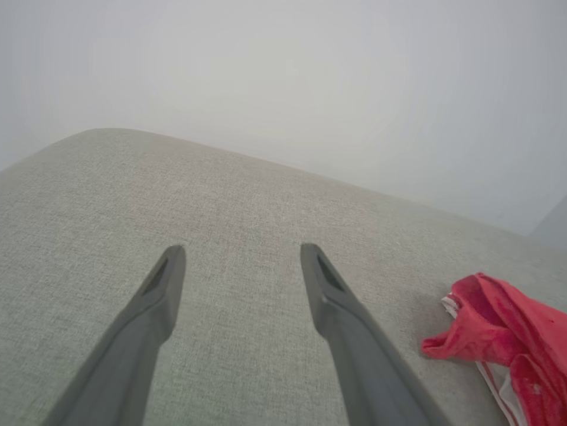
From the spot at pixel (515, 321), how far is the spot at pixel (220, 123), in m? Leave out the unit. Answer: 0.540
Tell me the distance between the spot at pixel (247, 101) and the spot at pixel (404, 286). Measure in m. Leave out the unit. Answer: 0.449
Distance, the spot at pixel (146, 229) to the spot at pixel (12, 266), in m? Leave out the unit. Answer: 0.097
How far away from the viewer does the spot at pixel (404, 286) sit, in m? Leave out the unit. Answer: 0.256
Please tell me the depth of the spot at pixel (379, 157) as seen from the camera. Measure in m. Leave out the unit. Answer: 0.611
What's the camera-distance offset of the spot at pixel (247, 101) beyond the spot at pixel (146, 229), in m? Leave out the unit. Answer: 0.328
